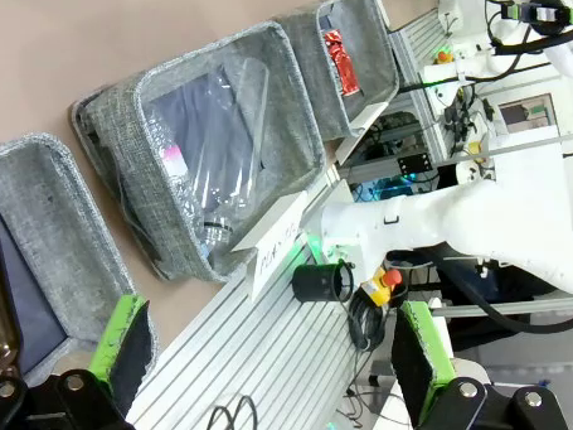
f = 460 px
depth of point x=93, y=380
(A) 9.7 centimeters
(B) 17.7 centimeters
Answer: (A)
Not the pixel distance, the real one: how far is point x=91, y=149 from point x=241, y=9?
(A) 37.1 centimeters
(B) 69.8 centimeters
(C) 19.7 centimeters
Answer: (A)
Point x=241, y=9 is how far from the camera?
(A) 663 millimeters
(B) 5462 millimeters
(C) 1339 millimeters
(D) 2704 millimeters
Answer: (A)
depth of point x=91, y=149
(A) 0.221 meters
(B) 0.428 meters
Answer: (B)
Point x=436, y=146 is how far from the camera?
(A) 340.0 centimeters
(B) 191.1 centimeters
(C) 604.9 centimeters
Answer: (B)
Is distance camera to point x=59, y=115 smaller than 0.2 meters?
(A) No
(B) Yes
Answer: (A)
